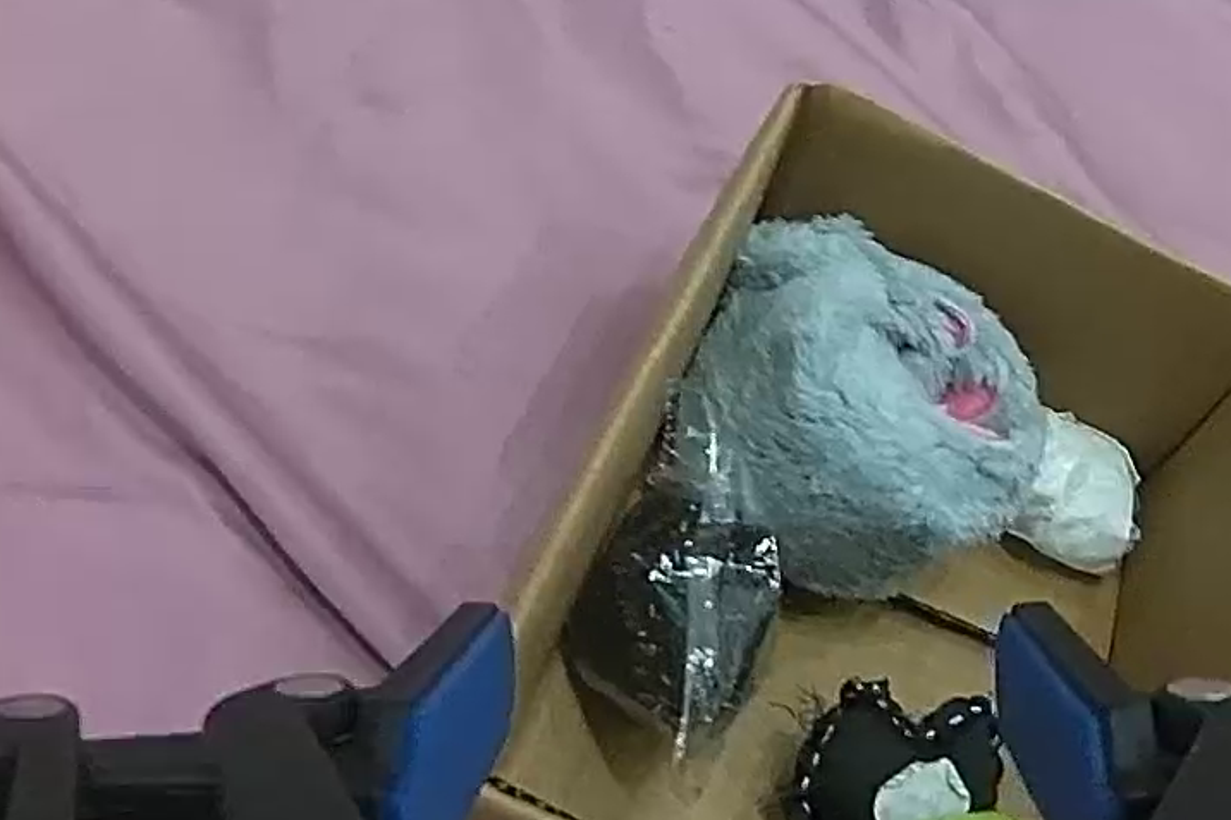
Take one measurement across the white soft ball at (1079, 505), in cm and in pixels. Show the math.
True size ~ 4.2 cm
Edge pixels: (1059, 567), (1105, 432)
Apparent size = sqrt((1105 - 1059)**2 + (567 - 432)**2) = 143 px
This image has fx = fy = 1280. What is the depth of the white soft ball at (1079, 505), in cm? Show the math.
Depth = focal length * true size / apparent size = 1280 * 4.2 / 143 = 37.6 cm
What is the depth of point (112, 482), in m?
0.309
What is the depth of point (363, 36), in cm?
40.2
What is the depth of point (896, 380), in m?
0.309
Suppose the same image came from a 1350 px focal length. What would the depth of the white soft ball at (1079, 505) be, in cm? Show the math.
Depth = focal length * true size / apparent size = 1350 * 4.2 / 143 = 39.7 cm
